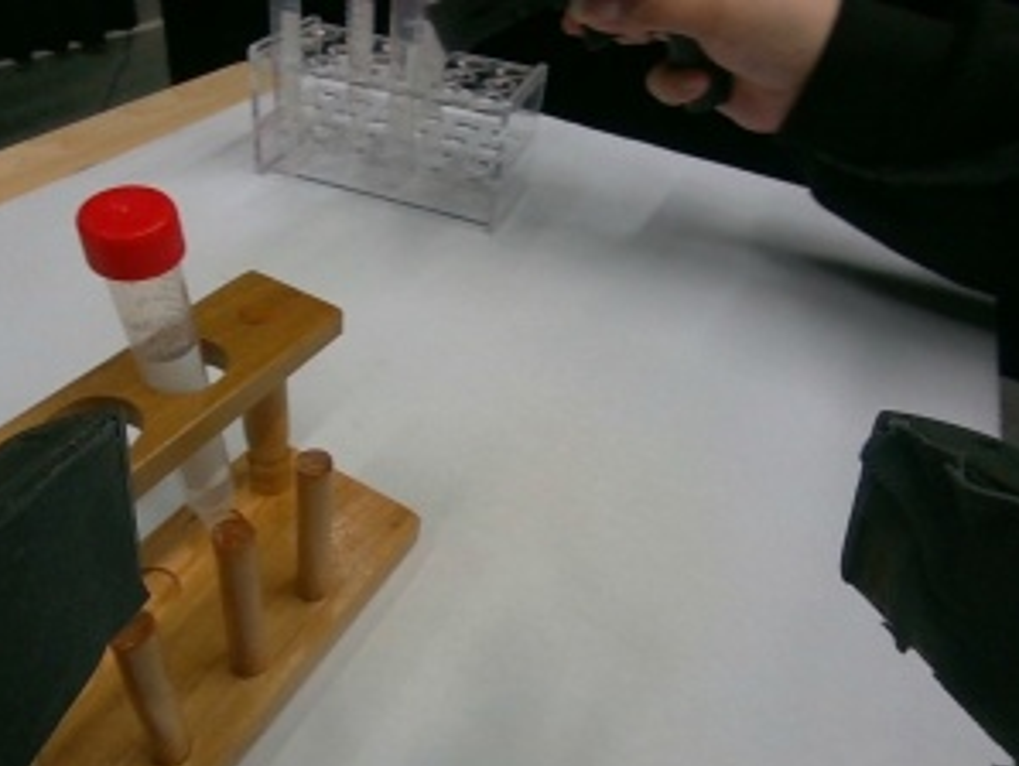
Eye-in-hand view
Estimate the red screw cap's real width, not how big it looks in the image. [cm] 2.0 centimetres
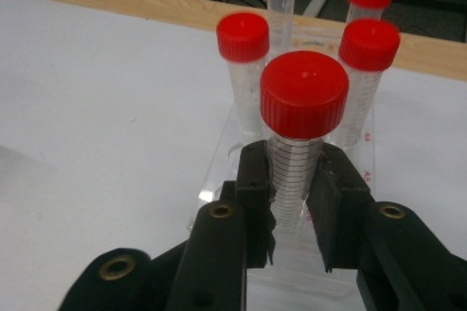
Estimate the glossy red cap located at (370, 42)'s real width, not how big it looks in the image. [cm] 1.9 centimetres
